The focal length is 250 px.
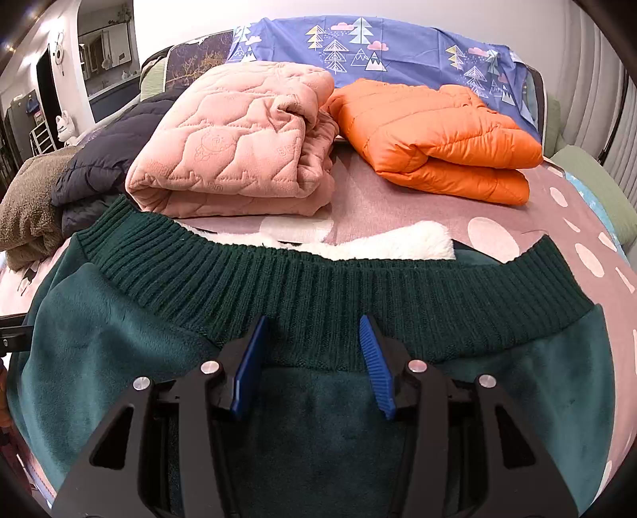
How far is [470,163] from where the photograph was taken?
0.671 feet

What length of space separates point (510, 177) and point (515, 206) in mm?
52

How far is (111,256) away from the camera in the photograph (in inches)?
4.86

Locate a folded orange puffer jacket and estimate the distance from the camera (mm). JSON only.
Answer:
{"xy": [438, 135], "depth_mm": 192}

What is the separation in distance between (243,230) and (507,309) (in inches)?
8.31

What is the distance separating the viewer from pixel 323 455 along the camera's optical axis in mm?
73

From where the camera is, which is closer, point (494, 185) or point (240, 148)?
point (240, 148)

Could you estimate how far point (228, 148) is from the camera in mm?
170

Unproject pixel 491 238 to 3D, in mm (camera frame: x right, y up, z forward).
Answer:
(181, 25, 211)

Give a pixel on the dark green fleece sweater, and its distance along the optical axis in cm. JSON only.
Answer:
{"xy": [318, 418], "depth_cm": 8.5}

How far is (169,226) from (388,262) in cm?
14.9

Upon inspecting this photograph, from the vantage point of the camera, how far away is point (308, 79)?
22.3 centimetres

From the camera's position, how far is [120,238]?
0.14 meters

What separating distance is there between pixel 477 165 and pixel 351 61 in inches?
34.86

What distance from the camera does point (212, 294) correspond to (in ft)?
0.39

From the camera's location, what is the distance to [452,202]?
0.759 ft

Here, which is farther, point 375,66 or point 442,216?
point 375,66

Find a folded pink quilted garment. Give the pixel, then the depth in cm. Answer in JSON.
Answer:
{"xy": [239, 139], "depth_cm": 17.3}

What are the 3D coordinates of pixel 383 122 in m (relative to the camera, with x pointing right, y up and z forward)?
(0.068, 0.147, 0.221)

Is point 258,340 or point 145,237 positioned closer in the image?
point 258,340
